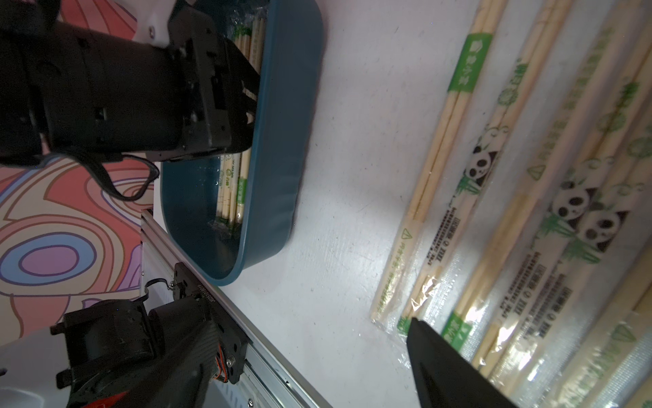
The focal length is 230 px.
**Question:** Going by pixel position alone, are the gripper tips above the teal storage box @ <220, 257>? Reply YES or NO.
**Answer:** NO.

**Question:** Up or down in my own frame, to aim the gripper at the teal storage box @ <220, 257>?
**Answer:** In the gripper's frame, pointing straight at the teal storage box @ <220, 257> requires the gripper to move down.

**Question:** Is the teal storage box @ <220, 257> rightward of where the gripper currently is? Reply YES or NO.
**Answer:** NO

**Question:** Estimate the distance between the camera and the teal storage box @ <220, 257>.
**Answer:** The teal storage box @ <220, 257> sits 226 mm from the camera.

